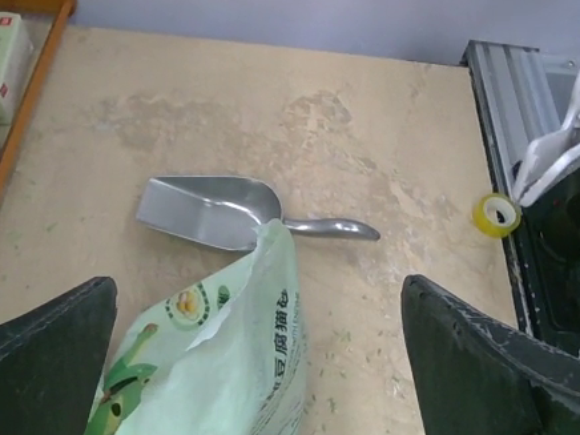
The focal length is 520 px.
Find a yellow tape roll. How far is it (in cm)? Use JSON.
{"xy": [496, 216], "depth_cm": 56.7}
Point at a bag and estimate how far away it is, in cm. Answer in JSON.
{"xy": [194, 422], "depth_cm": 24.3}
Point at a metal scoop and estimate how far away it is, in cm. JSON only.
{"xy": [213, 210], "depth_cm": 52.9}
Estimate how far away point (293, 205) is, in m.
0.55
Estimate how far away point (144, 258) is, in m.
0.50
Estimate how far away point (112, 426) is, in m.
0.31
